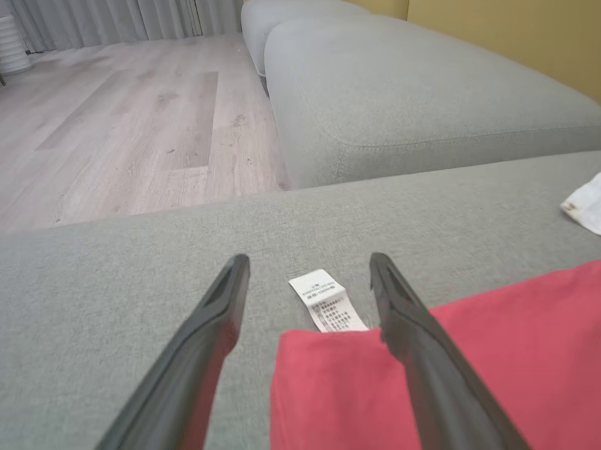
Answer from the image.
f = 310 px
Measure pixel <161, 69> to pixel <9, 224>, straight line. (Unit: m) Tell me briefly.
Straight-line distance, pixel <161, 69> to pixel <9, 224>: 1.57 m.

Say the depth of pixel <370, 400>. (Unit: m) Use a full sentence.
From where the picture was taken, pixel <370, 400> is about 0.13 m away.

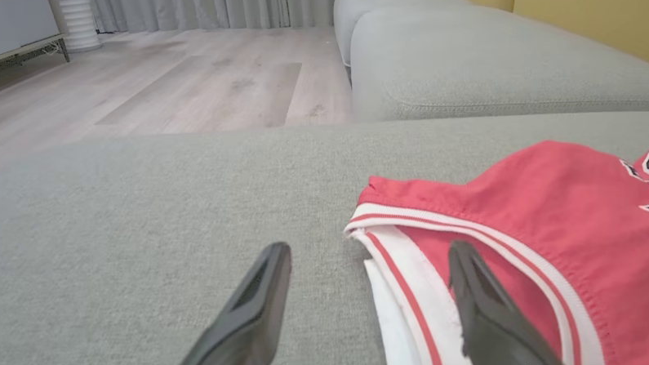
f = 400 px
Measure pixel <528, 142> to pixel <489, 244>, straight line. (Unit: m) Tell me briefly.
Straight-line distance, pixel <528, 142> to pixel <489, 244>: 0.19 m.

Say the depth of pixel <528, 142>. (Unit: m) Use a full sentence.
From where the picture was taken, pixel <528, 142> is about 0.33 m away.

